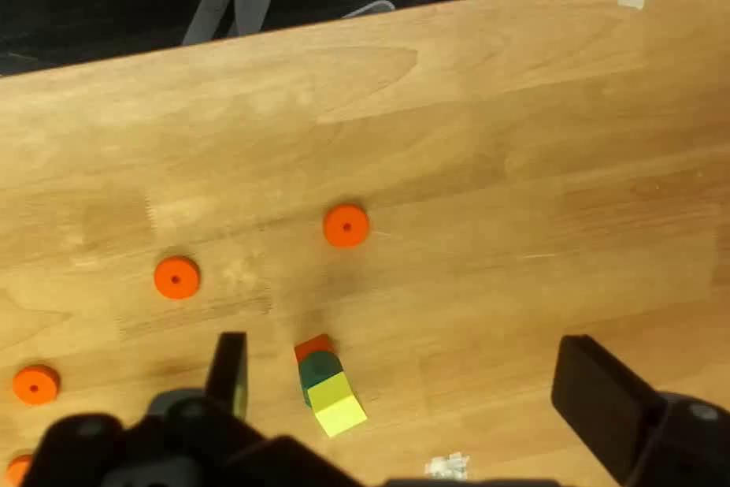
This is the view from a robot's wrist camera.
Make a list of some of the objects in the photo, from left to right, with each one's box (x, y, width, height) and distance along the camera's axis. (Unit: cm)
- orange round disc: [13, 365, 47, 40], 49.5 cm
- orange round disc: [154, 257, 45, 42], 48.0 cm
- red block: [295, 334, 40, 31], 51.8 cm
- green block: [298, 351, 45, 56], 48.3 cm
- yellow cube: [307, 372, 60, 65], 44.5 cm
- orange round disc: [324, 204, 46, 43], 48.2 cm

